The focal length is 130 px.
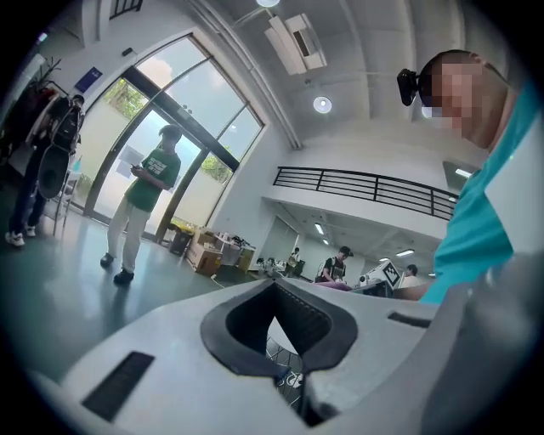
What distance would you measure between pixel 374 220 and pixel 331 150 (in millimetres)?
2729

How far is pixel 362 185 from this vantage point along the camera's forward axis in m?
3.01

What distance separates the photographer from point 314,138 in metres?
4.38

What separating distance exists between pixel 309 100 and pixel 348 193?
11.929 feet

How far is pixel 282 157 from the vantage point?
15.142 feet

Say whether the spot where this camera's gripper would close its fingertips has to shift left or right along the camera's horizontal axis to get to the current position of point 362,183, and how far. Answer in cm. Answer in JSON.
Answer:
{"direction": "right", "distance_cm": 240.6}

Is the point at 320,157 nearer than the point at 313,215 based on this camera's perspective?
Yes

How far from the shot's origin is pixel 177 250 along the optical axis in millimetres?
2357

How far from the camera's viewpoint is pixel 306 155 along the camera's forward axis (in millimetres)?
4338

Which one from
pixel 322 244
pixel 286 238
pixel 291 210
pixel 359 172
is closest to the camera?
pixel 359 172

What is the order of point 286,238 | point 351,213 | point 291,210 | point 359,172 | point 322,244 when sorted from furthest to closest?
point 322,244
point 286,238
point 291,210
point 359,172
point 351,213

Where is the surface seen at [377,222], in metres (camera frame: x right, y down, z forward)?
(2.331, 0.165, 2.436)

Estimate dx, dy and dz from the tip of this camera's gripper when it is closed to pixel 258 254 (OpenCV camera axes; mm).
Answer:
(-615, 1495, 4746)

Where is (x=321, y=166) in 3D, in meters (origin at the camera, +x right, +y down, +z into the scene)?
(1.516, -1.542, 3.838)

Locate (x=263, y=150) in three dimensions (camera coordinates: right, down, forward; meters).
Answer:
(-0.360, -2.041, 3.816)

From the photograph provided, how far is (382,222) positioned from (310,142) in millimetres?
3671

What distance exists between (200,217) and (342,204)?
3606 millimetres

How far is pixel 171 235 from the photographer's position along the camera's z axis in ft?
7.92

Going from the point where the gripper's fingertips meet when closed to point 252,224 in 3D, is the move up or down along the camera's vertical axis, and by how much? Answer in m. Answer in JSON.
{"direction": "down", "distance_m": 0.280}

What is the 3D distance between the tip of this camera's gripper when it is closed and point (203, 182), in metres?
3.44

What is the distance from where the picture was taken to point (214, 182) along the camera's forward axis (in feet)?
10.38

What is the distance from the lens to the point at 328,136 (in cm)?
409.5

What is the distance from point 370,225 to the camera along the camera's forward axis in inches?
131.05

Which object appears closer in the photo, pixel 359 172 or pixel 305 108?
pixel 359 172

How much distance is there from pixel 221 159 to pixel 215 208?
1325 millimetres

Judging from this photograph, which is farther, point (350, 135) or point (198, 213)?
point (350, 135)

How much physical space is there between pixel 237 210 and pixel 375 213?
11.717ft
